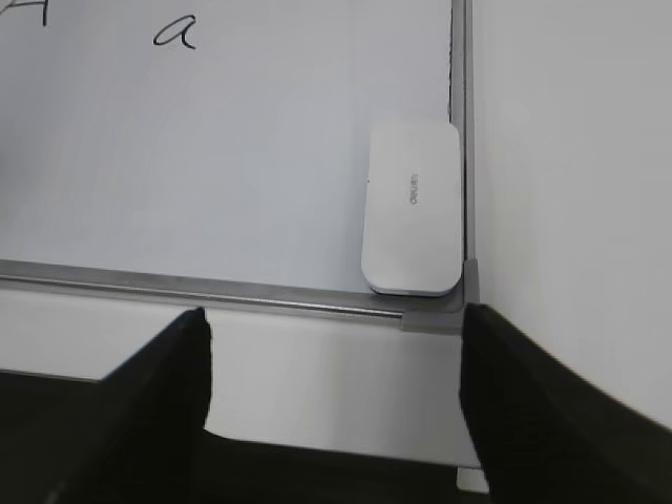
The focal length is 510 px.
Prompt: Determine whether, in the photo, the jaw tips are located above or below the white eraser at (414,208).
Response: In the photo, the jaw tips are below the white eraser at (414,208).

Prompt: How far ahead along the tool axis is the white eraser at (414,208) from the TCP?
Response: Around 0.208 m forward.

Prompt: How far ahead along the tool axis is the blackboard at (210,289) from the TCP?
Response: Around 0.207 m forward.

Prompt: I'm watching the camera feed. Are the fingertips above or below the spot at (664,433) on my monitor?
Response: In the image, the fingertips are above the spot at (664,433).

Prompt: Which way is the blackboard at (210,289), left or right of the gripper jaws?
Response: I'd say left.

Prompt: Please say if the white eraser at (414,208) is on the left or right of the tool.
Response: My answer: right.

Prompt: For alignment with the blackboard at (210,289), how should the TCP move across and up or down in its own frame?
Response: The sideways and vertical offset from the gripper's axis to the blackboard at (210,289) is 0.080 m left and 0.107 m down.

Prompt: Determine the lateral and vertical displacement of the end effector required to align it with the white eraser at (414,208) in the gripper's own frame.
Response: The gripper should go 0.056 m right and 0.050 m down.

